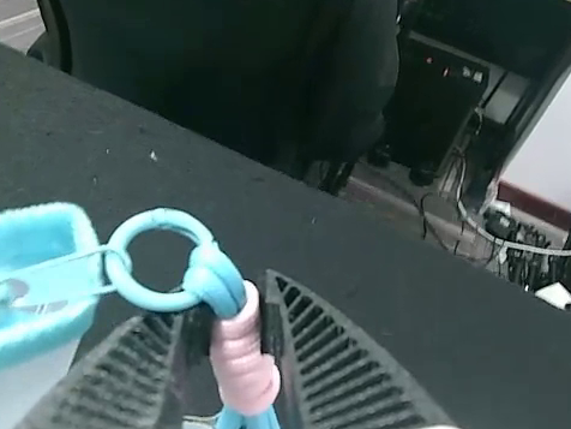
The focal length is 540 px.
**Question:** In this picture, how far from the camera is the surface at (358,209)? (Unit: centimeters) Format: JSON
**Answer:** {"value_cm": 43.6}

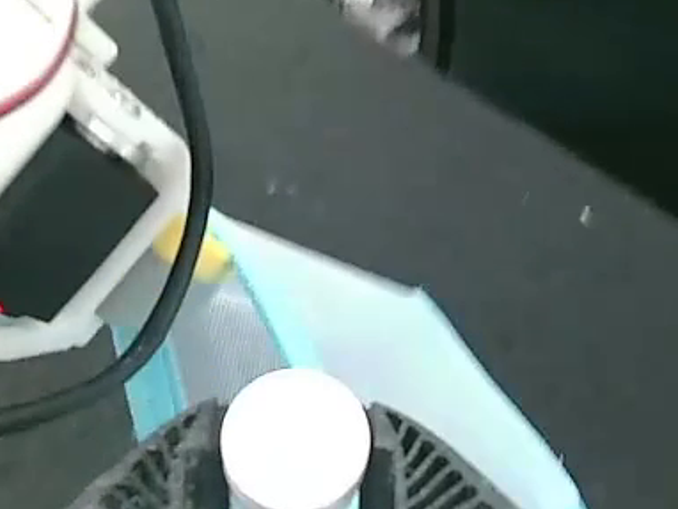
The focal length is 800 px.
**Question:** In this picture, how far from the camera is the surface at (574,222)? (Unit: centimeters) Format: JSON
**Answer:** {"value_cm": 43.2}

